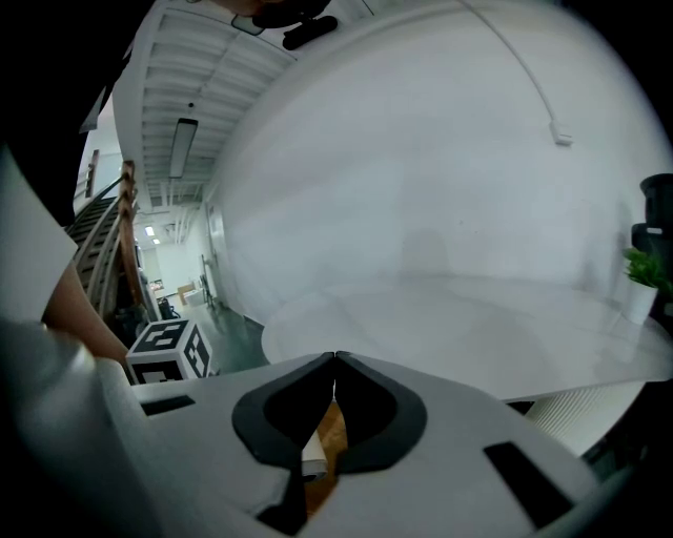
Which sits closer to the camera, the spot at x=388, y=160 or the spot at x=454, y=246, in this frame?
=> the spot at x=454, y=246
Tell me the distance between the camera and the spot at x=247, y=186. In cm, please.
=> 135.9 cm
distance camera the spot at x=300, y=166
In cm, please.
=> 90.5 cm
